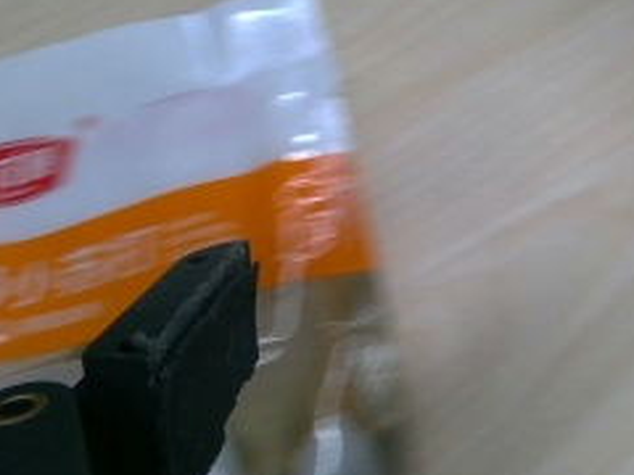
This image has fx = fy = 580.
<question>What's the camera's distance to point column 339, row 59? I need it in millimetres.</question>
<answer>approx. 224 millimetres</answer>
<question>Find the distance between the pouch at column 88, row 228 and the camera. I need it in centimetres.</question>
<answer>approx. 17.4 centimetres</answer>
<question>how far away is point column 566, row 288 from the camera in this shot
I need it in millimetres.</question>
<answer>approx. 171 millimetres</answer>
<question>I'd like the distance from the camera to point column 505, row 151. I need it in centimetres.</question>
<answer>approx. 19.6 centimetres</answer>
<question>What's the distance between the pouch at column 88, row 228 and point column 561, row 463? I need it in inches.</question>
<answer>approx. 5.8 inches</answer>
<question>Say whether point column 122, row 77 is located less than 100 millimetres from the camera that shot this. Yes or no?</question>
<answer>no</answer>
